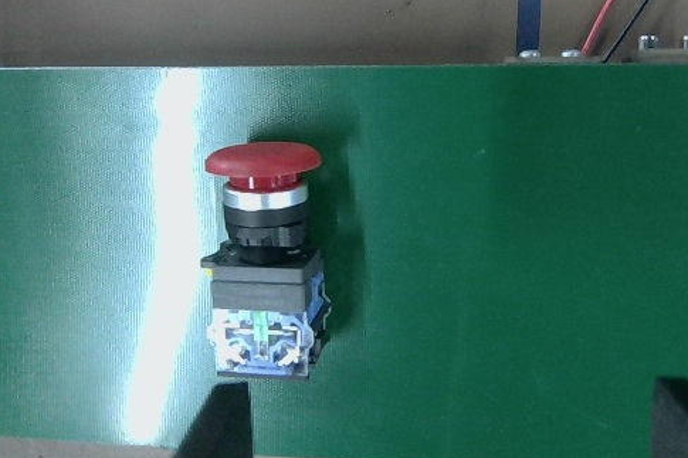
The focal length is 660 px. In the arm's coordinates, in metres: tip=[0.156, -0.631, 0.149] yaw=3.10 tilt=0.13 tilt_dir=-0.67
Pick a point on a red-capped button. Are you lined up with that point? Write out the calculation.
Red-capped button: at (264, 165)
Where the gripper would land: (455, 304)
Offset right in the picture ≈ -0.062 m
Offset up in the picture ≈ 0.054 m
Picture right, in the arm's axes = (cos(yaw), sin(yaw)) = (cos(3.10), sin(3.10)) = (-0.999, 0.042)
Picture up, in the arm's axes = (-sin(yaw), cos(yaw)) = (-0.042, -0.999)
Move = offset right · picture right + offset up · picture up = -0.062 · (-0.999, 0.042) + 0.054 · (-0.042, -0.999) = (0.060, -0.057) m
New position = tip + move = (0.156, -0.631) + (0.060, -0.057) = (0.216, -0.688) m
Distance to move = √(0.060² + (-0.057)²) = 0.083 m
Lined up (within 0.02 m)? 0.083 ≥ 0.02, so no
